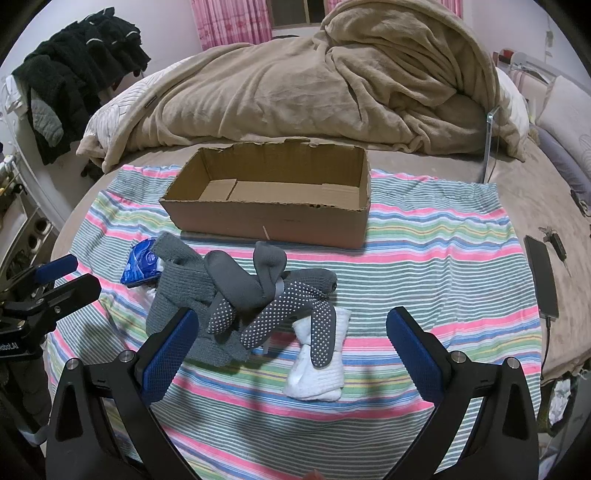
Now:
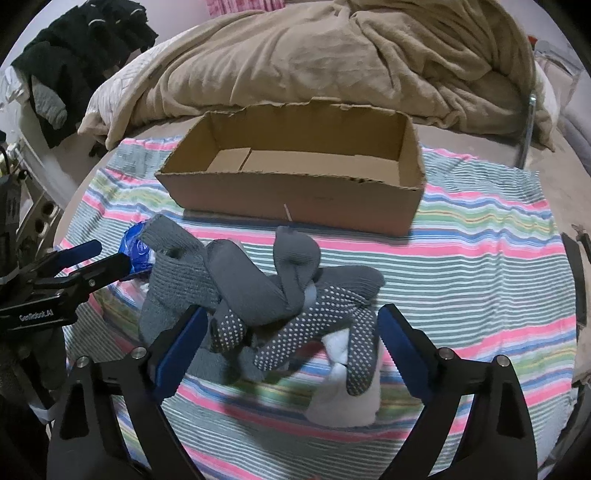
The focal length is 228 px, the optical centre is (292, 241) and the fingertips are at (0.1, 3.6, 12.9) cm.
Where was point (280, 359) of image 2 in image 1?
[259, 337]
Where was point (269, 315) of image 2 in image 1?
[251, 301]
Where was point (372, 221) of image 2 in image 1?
[331, 237]
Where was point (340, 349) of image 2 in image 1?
[306, 332]
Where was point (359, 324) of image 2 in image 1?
[318, 311]
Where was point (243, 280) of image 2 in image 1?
[232, 277]
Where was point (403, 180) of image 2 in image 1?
[360, 203]
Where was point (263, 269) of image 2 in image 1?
[247, 270]
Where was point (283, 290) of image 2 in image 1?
[260, 284]
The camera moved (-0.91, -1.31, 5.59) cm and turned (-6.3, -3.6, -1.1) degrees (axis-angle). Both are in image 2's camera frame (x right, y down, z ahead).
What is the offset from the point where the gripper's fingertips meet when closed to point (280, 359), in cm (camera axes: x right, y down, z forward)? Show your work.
Same point in image 1: (259, 337)
Lens distortion: noticeable, but triangulation still works here
Corrected for the turn = (259, 337) rotated by (6.3, 3.6, 1.1) degrees = (273, 308)
Parallax in y = 308 − 359 = -51 px
Pixels from centre = 308 − 241 = 67 px
Depth = (focal length × move down − pixels from centre × move ahead) / parallax = (228 × (-1.31) − 67 × 5.59) / (-51) = (-298.68 − 374.53) / (-51) = -673.21 / (-51) = 13.2 cm
Right of the camera ≈ -0.8 cm
Down from the camera ≈ 7.6 cm
From the fingertips = (right, down, depth) − fingertips = (-0.8, 7.6, 13.2) − (0.1, 3.6, 12.9) = (-0.9, 4.0, 0.3) cm
Is that point where the fingertips would close? no
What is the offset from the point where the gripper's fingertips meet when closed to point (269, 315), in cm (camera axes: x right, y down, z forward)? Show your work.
Same point in image 1: (251, 301)
Lens distortion: small
Corrected for the turn = (251, 301) rotated by (6.3, 3.6, 1.1) degrees = (266, 274)
Parallax in y = 274 − 315 = -41 px
Pixels from centre = 274 − 241 = 33 px
Depth = (focal length × move down − pixels from centre × move ahead) / parallax = (228 × (-1.31) − 33 × 5.59) / (-41) = (-298.68 − 184.47) / (-41) = -483.15 / (-41) = 11.8 cm
Right of the camera ≈ -1.2 cm
Down from the camera ≈ 4.0 cm
From the fingertips = (right, down, depth) − fingertips = (-1.2, 4.0, 11.8) − (0.1, 3.6, 12.9) = (-1.3, 0.4, -1.1) cm
Is that point where the fingertips would close? yes
